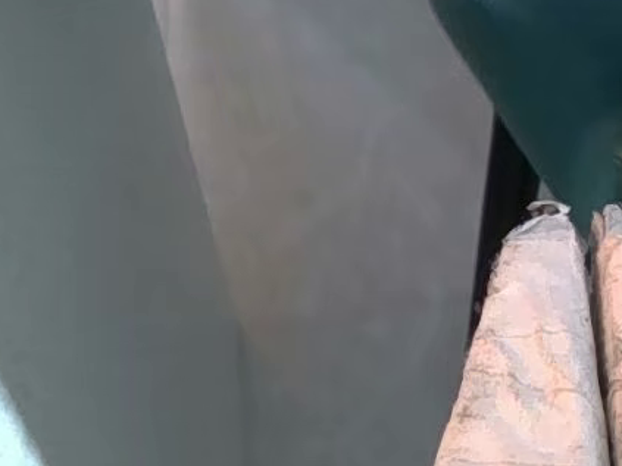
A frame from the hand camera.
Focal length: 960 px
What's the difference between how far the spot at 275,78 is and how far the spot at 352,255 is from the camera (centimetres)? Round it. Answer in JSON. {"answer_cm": 36}
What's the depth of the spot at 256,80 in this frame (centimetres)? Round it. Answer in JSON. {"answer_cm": 161}
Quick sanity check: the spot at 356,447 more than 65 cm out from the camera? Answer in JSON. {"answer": true}
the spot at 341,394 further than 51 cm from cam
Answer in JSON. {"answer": true}
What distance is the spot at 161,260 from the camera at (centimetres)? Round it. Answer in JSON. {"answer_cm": 70}
